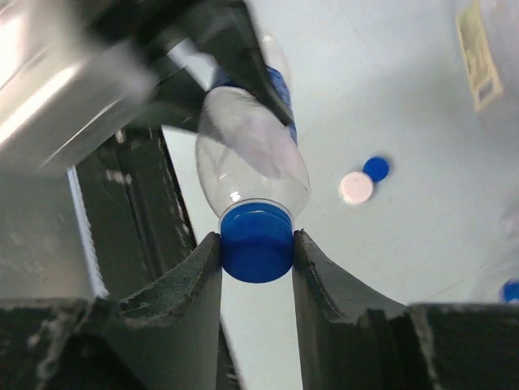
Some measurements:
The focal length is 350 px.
(1) Which side of the blue bottle cap at column 258, row 242 is the midpoint between the blue bottle cap at column 258, row 242 and the white cap at column 358, row 187, right or left?
Solution: Right.
(2) If you listed the objects in the order a Hebrew reader scans a line, which comes first, the white cap at column 358, row 187 or the blue bottle cap at column 258, row 242?
Solution: The white cap.
